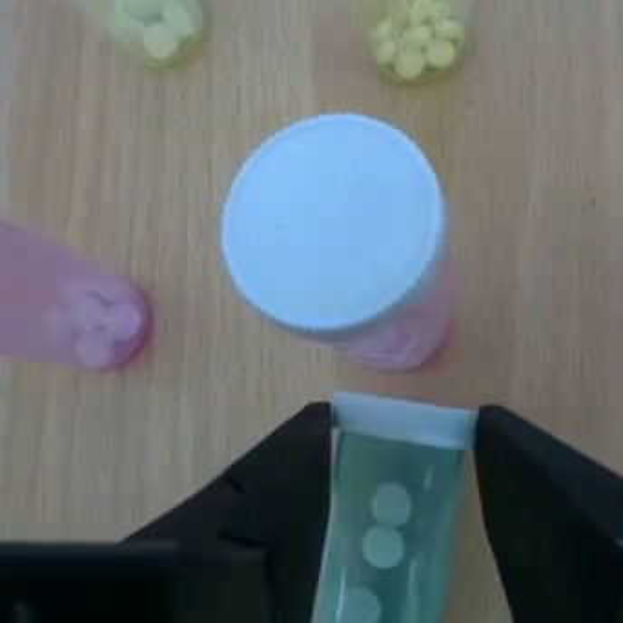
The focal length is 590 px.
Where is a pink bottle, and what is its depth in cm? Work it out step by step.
Location: (339, 237)
Edges: (223, 243), (445, 243)
Apparent size = 445 - 223 = 222 px
True size: about 2.6 cm
Distance = focal length * true size / apparent size = 590 * 2.6 / 222 = 6.9 cm
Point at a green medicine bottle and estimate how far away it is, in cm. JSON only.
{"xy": [385, 547], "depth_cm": 10.4}
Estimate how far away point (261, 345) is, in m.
0.131
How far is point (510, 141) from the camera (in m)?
0.127
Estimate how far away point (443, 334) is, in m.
0.117
